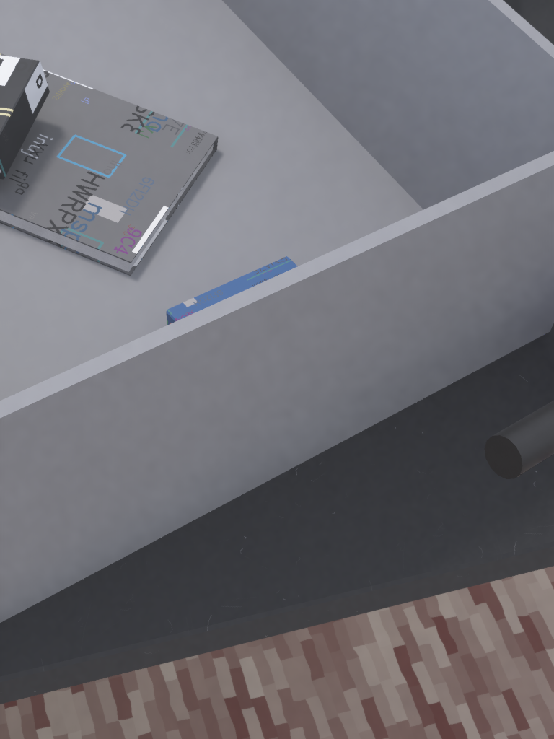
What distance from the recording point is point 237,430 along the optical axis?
0.64 m

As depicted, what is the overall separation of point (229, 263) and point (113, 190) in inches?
3.36

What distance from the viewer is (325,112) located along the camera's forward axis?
0.89 meters

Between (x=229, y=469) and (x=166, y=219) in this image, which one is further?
(x=166, y=219)

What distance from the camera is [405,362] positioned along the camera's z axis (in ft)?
2.31

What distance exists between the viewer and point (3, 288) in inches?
30.18

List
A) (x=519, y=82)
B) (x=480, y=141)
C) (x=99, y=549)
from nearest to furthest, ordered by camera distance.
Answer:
(x=99, y=549) < (x=519, y=82) < (x=480, y=141)

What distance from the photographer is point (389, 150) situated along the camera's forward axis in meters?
0.85

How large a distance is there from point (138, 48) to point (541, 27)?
1.006ft

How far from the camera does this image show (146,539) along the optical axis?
0.67m

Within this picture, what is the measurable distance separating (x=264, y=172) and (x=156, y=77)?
0.368 feet

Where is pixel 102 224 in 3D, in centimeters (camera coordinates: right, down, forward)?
(-10.6, -8.8, 78.9)

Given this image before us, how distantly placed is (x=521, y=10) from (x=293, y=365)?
486mm

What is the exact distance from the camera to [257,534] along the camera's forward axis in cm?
69.0

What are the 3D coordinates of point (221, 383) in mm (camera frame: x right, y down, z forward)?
(-26, 6, 599)

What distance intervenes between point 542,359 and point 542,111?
0.15 m

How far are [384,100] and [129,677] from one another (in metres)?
0.94

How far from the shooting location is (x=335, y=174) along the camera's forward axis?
0.86 metres

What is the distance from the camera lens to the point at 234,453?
66.1 cm

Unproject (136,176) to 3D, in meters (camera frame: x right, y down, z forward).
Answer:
(-0.088, -0.121, 0.817)

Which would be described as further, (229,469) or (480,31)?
(480,31)

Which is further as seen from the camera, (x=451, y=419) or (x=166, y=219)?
(x=166, y=219)

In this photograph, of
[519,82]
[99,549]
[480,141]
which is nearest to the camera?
[99,549]
